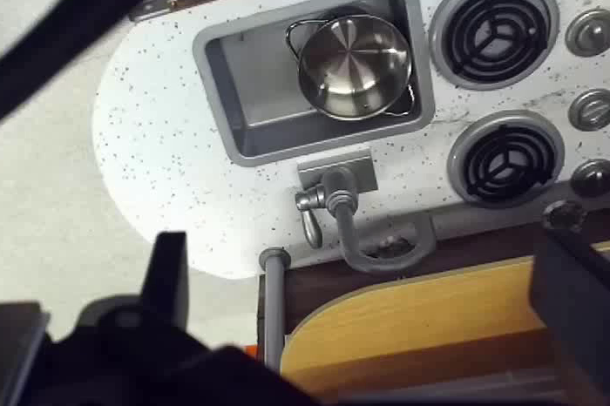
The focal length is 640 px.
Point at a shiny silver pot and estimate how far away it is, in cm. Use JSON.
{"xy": [355, 68], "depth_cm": 74.3}
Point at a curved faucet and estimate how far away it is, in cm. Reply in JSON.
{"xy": [346, 206], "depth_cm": 73.6}
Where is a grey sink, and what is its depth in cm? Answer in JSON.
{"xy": [267, 79], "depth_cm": 78.7}
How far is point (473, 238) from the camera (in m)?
0.835
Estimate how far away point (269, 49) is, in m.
0.767
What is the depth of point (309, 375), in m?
0.622
